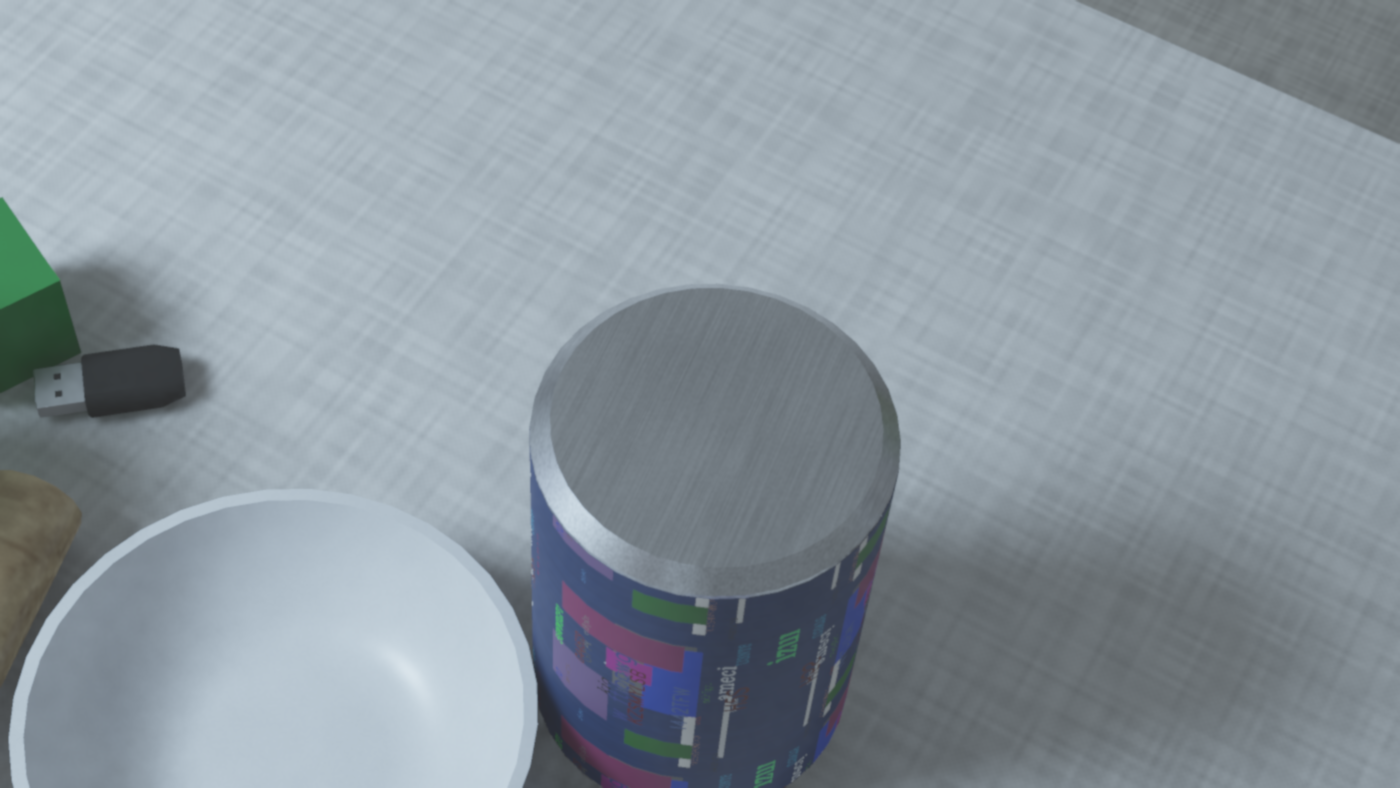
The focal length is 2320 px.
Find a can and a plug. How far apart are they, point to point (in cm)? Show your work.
Can: at (704, 536), depth ≈ 44.3 cm
Plug: at (112, 382), depth ≈ 57.5 cm
Gap in the image plane ≈ 15.0 cm
Depth gap = 57.5 − 44.3 = 13.2 cm
Straight-line distance = √(gap in the image plane² + depth gap²) = √(15.0² + 13.2²) = 20.0 cm
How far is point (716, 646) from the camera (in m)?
0.457
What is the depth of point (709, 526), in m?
0.444
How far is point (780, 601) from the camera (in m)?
0.446
